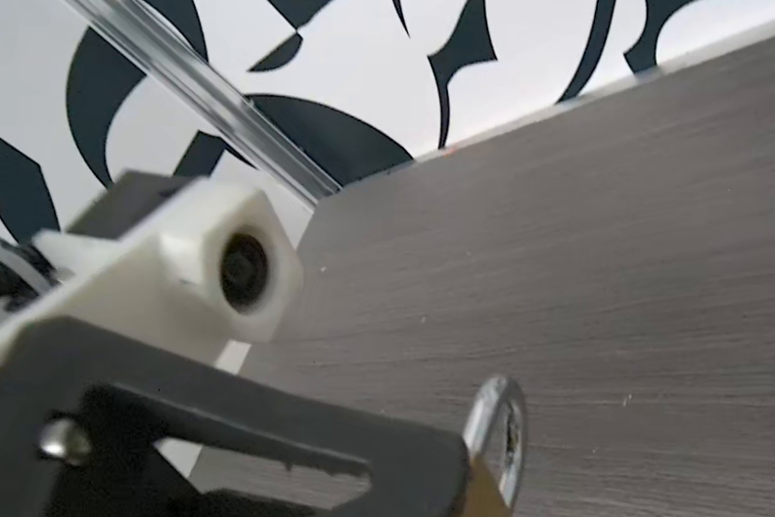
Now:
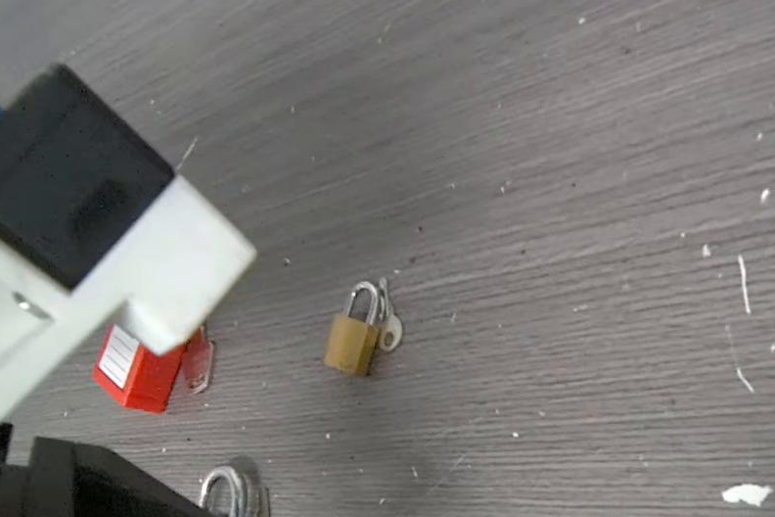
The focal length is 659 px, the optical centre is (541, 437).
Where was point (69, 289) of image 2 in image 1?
moved
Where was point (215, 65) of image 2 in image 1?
out of view
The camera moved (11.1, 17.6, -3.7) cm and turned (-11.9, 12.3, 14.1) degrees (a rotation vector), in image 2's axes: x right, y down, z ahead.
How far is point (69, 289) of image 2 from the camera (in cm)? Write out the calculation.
Match in image 1: it moved, so can't triangulate
Estimated depth ≈ 12.5 cm
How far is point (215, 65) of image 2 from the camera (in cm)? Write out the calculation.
Match in image 1: out of view, so can't triangulate
Estimated depth ≈ 35.0 cm
